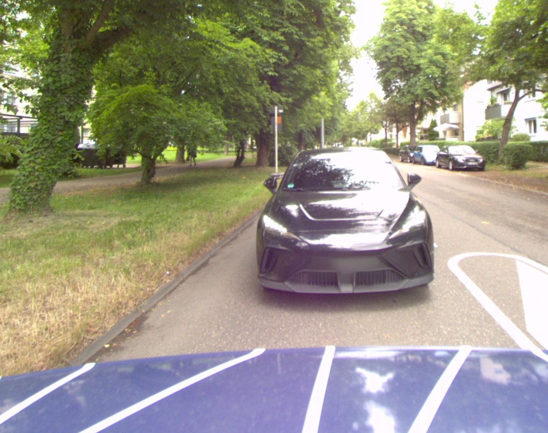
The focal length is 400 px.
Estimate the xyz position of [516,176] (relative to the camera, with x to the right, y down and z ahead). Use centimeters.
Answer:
(1133, -177, 1722)

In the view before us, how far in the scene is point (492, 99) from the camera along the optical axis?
34381 millimetres

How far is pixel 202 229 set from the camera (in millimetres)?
7488

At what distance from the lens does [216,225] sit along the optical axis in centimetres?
782

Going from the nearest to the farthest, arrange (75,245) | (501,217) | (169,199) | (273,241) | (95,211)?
(273,241)
(75,245)
(501,217)
(95,211)
(169,199)

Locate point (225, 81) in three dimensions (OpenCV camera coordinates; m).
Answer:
(-1.51, -4.43, 12.96)

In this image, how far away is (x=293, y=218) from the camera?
13.5 ft

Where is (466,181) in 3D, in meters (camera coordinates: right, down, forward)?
(7.86, -1.35, 15.37)

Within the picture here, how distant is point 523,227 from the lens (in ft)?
23.3

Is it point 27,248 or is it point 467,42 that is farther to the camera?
point 467,42

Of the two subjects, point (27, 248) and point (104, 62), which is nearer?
point (27, 248)

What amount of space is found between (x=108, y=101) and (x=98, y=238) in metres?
4.74

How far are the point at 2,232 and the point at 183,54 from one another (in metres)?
5.86

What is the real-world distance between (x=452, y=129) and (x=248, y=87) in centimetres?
4055

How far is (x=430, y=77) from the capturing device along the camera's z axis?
32677mm

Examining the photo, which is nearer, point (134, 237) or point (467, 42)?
point (134, 237)

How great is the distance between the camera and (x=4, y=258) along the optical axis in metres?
5.78

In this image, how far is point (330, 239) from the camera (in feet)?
12.6

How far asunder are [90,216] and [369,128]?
2711 inches

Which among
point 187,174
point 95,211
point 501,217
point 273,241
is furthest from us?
point 187,174

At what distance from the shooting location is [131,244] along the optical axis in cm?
639

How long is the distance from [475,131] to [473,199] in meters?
37.4

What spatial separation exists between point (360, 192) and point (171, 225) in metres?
4.01
